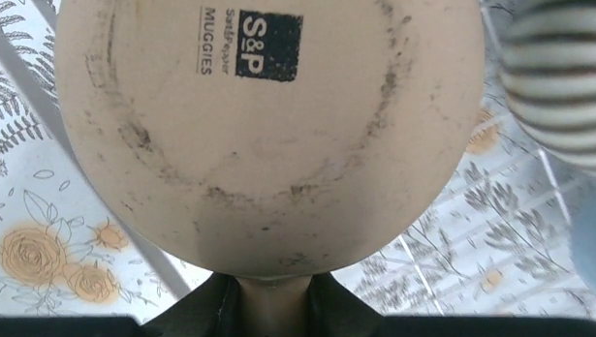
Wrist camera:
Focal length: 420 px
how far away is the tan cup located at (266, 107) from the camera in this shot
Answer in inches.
3 inches.

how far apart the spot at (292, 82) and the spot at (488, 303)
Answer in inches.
11 inches.

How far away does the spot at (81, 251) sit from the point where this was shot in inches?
10 inches.

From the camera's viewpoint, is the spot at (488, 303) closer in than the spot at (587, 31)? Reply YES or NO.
NO.

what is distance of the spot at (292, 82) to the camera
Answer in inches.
3 inches.

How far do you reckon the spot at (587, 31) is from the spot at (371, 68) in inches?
4 inches.

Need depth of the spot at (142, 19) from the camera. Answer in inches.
3 inches.

